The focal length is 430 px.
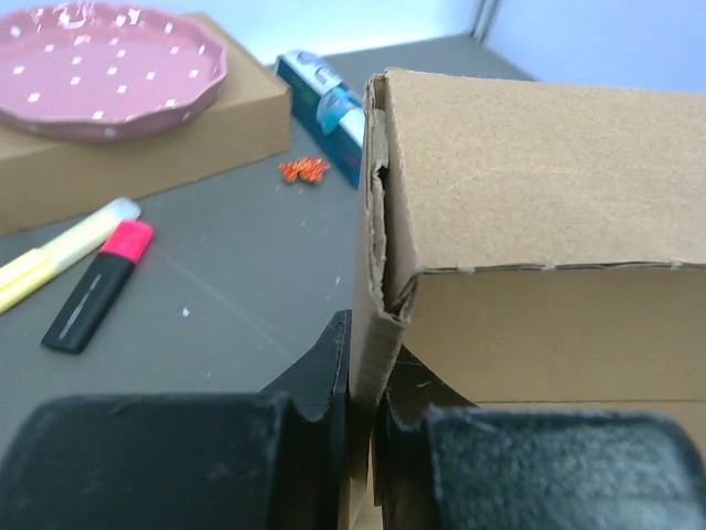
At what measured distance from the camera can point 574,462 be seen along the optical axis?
0.101ft

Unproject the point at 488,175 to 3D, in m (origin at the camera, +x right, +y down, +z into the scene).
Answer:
(0.021, -0.015, 0.070)

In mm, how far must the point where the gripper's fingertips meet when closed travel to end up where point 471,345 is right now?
45

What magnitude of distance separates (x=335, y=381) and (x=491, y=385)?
0.113 m

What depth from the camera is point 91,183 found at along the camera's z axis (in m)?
0.328

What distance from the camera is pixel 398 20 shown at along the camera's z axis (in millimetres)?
645

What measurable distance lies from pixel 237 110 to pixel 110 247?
15.4cm

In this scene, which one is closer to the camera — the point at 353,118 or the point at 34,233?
the point at 34,233

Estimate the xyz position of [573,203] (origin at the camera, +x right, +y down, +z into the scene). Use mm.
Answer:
(33, -10, 66)

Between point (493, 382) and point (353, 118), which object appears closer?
point (493, 382)

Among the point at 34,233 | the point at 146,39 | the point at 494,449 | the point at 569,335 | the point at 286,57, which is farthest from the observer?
the point at 286,57

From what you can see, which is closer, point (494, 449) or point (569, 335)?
point (494, 449)

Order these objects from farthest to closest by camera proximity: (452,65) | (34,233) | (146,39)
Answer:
1. (452,65)
2. (146,39)
3. (34,233)

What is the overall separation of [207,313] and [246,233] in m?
0.081

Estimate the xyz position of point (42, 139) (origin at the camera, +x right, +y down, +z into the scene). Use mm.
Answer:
(-221, -88, 297)

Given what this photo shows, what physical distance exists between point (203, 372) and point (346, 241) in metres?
0.157

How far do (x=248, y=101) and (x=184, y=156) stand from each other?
0.237ft

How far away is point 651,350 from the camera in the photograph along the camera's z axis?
17.0 cm

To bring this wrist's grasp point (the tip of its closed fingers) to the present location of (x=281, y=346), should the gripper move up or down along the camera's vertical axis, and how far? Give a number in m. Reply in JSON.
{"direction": "down", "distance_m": 0.036}

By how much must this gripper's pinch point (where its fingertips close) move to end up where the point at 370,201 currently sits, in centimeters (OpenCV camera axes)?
(0.1, -3.0, -7.7)

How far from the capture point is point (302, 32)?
56.7 centimetres

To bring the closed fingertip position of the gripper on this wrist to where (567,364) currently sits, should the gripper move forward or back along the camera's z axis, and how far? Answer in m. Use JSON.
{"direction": "forward", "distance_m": 0.023}

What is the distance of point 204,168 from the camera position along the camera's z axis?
38.3 cm

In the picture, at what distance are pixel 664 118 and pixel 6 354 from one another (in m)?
0.340

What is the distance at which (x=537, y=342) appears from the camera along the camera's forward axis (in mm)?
163

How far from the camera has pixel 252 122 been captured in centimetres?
38.5

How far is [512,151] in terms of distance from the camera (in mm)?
75
